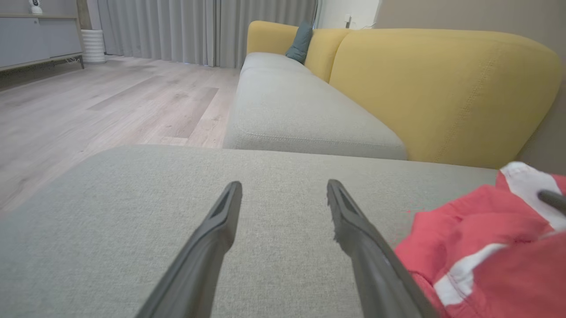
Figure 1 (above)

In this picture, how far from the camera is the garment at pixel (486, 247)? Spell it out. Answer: One hundred forty millimetres
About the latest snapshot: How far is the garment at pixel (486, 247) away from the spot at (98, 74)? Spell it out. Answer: Two thousand nine hundred fifty-three millimetres
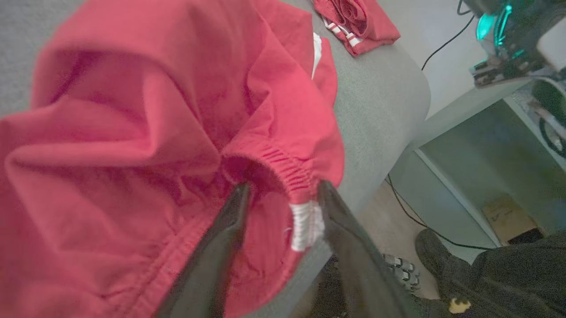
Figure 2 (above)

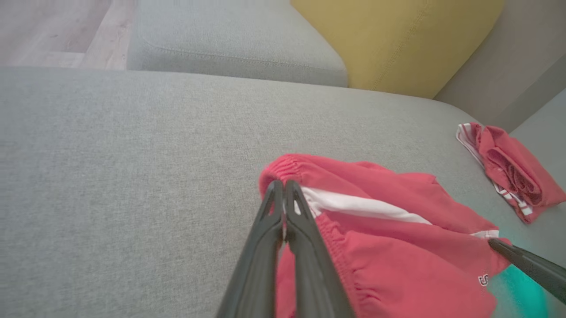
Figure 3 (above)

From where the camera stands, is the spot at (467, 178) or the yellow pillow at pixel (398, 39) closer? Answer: The spot at (467, 178)
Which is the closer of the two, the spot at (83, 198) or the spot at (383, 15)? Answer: The spot at (83, 198)
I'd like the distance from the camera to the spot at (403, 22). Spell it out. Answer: Five hundred twenty-one millimetres
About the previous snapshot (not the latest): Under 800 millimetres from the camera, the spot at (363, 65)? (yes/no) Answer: Yes
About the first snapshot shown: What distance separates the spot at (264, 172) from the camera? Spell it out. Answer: Three hundred forty-nine millimetres
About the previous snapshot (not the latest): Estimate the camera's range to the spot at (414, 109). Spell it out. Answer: Three hundred seventy-four millimetres
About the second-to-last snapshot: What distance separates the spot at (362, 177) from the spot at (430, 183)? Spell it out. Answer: Eight hundred two millimetres
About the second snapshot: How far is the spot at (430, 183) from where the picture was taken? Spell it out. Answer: Eight hundred sixty-six millimetres
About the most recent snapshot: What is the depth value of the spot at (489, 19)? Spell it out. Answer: Five hundred thirty-five millimetres
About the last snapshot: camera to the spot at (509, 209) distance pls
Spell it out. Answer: Three hundred fifteen millimetres
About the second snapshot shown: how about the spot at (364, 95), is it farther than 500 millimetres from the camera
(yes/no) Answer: No
